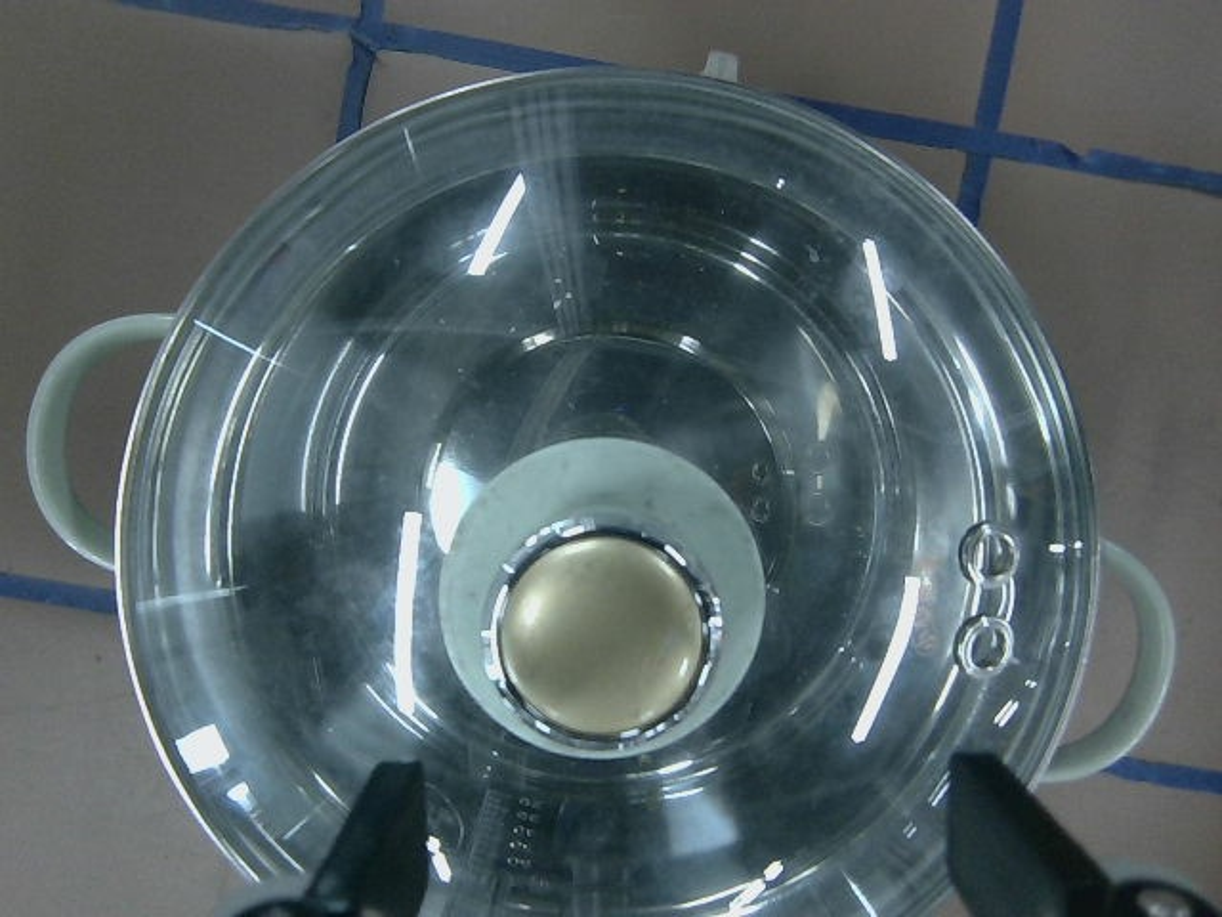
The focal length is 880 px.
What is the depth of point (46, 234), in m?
0.344
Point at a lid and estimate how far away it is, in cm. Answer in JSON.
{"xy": [604, 457], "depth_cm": 18.6}
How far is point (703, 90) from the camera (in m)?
0.208
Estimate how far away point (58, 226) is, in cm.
34.3
